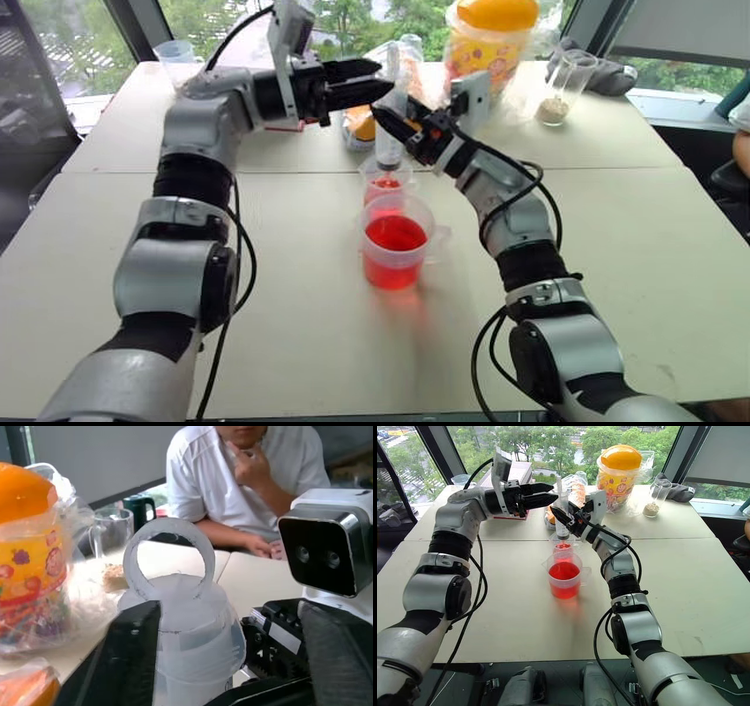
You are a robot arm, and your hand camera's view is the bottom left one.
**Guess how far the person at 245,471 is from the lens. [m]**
0.929

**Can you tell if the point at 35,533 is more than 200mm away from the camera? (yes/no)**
yes

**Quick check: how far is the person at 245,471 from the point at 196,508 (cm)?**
19.7

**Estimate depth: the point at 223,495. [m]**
1.012

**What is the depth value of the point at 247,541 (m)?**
1.000

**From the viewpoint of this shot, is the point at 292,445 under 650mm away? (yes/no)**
no

